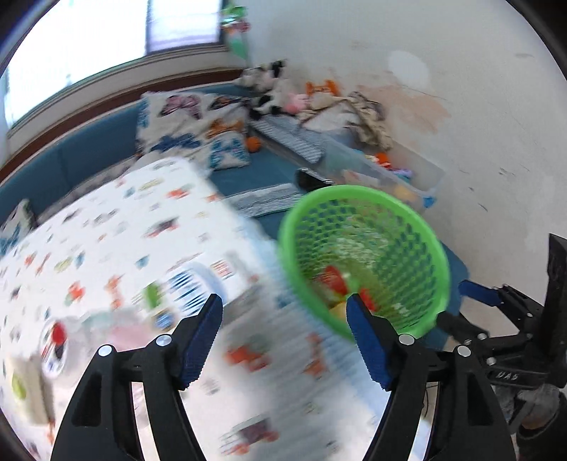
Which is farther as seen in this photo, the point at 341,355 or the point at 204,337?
the point at 341,355

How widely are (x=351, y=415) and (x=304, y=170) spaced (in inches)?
31.86

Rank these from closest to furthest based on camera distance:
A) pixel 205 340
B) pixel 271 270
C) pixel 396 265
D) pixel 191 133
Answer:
pixel 205 340 < pixel 271 270 < pixel 396 265 < pixel 191 133

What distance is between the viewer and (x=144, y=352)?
61 mm

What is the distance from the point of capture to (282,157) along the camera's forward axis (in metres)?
1.073

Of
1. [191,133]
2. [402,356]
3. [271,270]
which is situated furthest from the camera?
[191,133]

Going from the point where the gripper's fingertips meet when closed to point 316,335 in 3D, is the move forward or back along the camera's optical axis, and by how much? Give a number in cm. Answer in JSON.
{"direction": "forward", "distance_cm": 7.1}

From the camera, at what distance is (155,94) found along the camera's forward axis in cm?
74.9

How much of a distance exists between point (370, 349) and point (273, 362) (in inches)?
5.31

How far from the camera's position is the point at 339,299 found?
35.9 cm

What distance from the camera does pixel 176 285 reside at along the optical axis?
0.182 m

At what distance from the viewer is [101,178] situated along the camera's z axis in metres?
0.811

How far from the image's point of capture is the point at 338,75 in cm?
79.8

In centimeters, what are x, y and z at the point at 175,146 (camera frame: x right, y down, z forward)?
(-50.7, -44.6, 87.0)

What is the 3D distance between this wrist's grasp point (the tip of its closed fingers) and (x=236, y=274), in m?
0.079

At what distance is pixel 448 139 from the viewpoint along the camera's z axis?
0.569 metres

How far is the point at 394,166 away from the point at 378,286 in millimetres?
607

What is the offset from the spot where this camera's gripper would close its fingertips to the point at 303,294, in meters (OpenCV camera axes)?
(0.023, 0.023, 0.101)

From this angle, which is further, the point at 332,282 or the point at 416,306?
the point at 332,282

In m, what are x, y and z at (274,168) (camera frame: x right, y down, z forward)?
(-0.039, -0.340, 0.990)

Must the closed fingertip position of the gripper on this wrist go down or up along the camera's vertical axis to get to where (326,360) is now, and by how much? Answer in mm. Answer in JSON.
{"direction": "down", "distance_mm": 80}

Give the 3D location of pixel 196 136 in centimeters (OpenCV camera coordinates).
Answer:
(-41.3, -50.3, 90.6)

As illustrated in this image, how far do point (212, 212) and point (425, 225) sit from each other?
0.357 m

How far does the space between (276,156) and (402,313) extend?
3.209 ft

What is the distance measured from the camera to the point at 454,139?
0.545m

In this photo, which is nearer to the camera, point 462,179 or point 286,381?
point 286,381

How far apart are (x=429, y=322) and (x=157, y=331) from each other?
0.983ft
